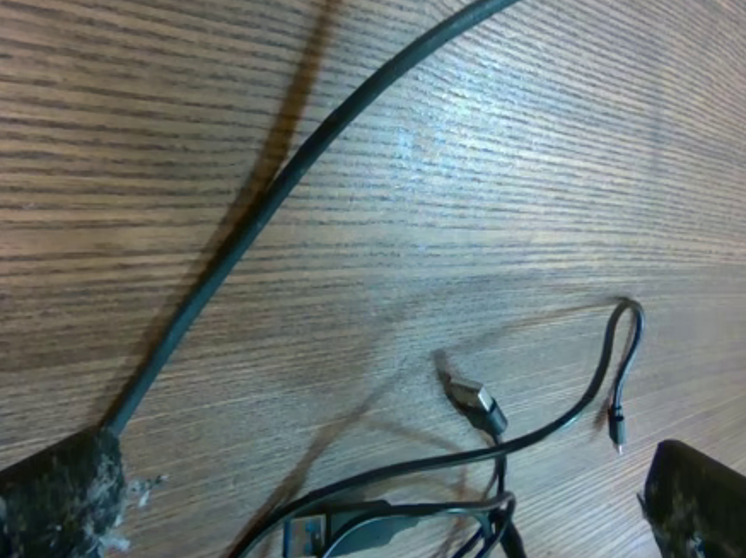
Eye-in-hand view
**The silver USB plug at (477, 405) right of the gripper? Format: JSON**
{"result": true}

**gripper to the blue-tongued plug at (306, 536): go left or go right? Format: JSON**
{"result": "left"}

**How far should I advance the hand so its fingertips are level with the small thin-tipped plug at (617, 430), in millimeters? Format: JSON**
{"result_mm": 157}

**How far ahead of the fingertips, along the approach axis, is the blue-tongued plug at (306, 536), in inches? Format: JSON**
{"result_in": 1.8}

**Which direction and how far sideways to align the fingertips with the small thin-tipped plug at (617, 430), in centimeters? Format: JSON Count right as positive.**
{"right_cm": 12.1}

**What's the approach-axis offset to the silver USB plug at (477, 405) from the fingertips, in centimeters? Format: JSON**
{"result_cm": 8.1}

